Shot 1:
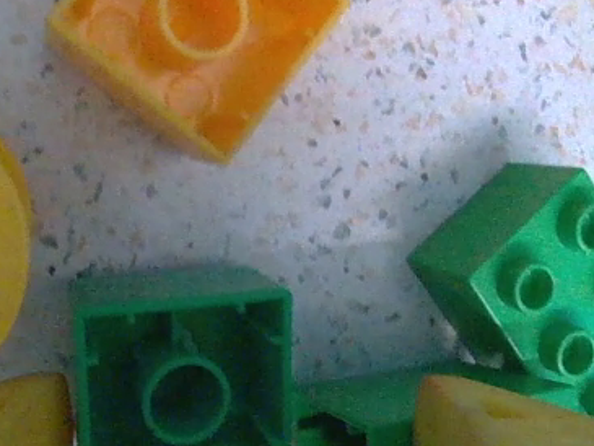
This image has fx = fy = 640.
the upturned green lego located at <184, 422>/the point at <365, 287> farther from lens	The point at <365, 287>
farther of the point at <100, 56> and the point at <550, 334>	The point at <550, 334>
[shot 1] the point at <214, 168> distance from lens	0.11 m
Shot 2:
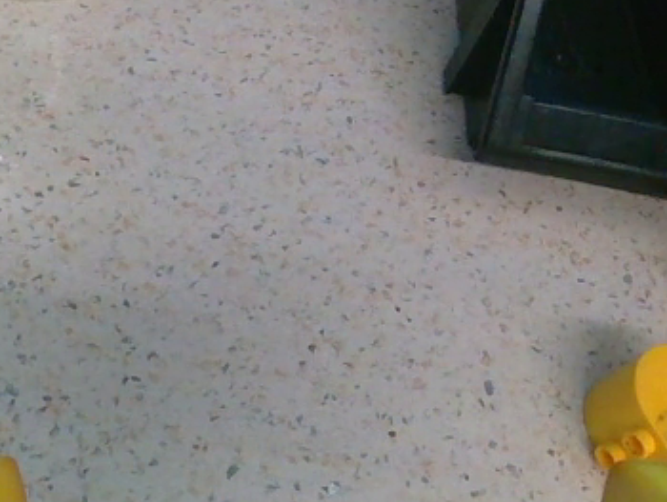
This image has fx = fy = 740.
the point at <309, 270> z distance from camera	0.27 m
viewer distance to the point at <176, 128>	0.28 m
